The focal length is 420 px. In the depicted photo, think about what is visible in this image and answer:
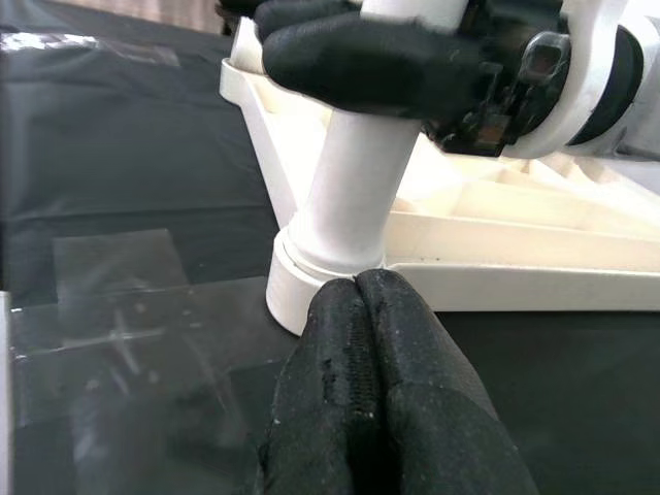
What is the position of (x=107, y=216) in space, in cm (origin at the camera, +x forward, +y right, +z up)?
(23.4, -12.8, 1.8)

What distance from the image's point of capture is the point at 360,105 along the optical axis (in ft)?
0.358

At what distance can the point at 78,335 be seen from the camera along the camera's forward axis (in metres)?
0.165

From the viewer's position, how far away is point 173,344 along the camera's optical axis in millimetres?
174

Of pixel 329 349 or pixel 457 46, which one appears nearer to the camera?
pixel 329 349

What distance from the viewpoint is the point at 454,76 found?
105 millimetres

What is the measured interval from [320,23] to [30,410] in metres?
0.146

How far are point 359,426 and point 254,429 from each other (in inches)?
4.35

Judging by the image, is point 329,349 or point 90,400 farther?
point 90,400

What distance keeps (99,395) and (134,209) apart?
129mm

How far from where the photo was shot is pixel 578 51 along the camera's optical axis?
11.5 cm

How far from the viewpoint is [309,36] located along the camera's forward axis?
3.95 inches

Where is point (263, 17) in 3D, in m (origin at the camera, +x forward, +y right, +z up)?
(0.138, -0.024, 0.077)

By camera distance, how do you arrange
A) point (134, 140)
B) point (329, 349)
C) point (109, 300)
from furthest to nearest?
point (134, 140) > point (109, 300) > point (329, 349)

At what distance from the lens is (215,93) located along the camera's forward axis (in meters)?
0.440

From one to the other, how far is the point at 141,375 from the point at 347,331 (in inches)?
4.81

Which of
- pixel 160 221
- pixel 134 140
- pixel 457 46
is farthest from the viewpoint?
pixel 134 140

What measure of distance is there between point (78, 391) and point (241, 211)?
148 millimetres

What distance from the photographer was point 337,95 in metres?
0.106

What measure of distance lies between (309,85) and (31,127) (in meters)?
0.278

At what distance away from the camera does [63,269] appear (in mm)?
191

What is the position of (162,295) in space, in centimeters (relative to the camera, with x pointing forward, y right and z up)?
(19.5, -8.1, -2.2)

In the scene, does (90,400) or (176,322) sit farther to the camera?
(176,322)
